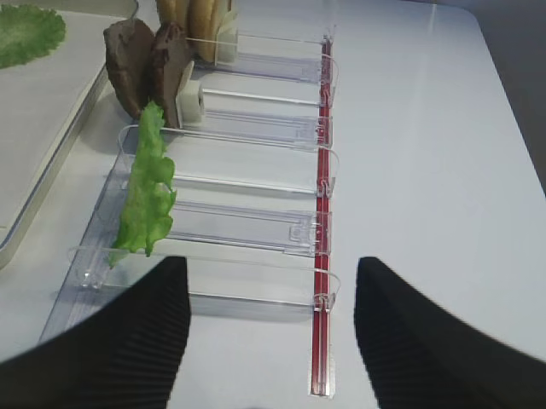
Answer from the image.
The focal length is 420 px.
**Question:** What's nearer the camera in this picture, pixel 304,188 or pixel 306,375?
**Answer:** Pixel 306,375

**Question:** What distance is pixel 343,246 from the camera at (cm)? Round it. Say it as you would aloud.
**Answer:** Thirty-three centimetres

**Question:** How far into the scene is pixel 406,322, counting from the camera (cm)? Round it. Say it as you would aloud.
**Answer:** Eight centimetres

